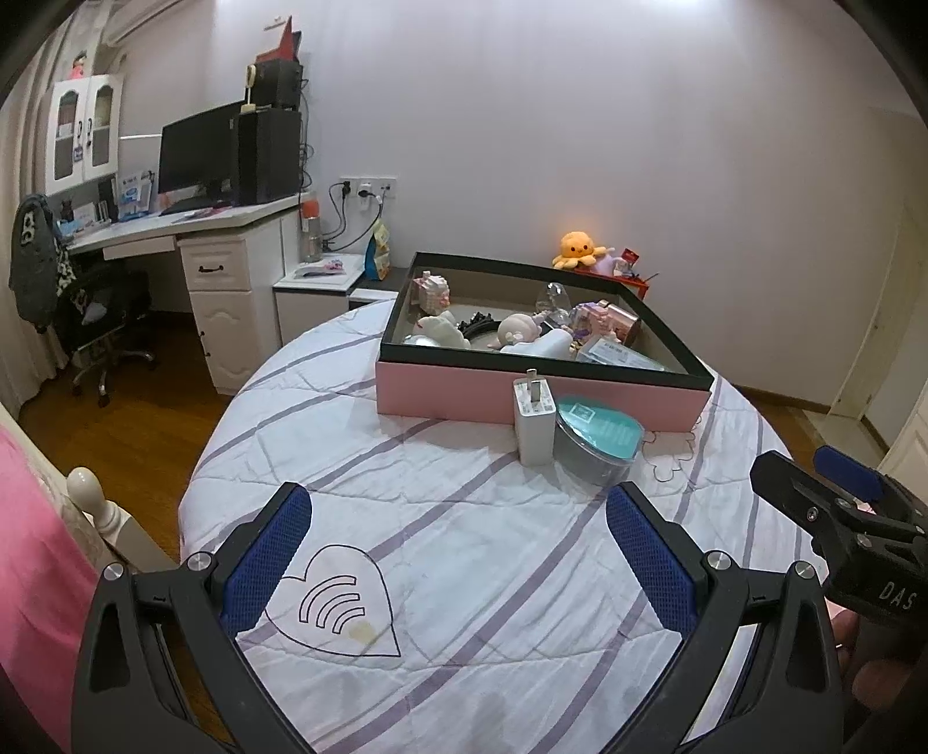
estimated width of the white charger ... 26 mm.
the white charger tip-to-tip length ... 66 mm.
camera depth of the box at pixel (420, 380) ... 249 mm.
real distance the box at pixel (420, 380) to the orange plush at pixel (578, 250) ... 1207 mm.
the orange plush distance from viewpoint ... 1233 mm.
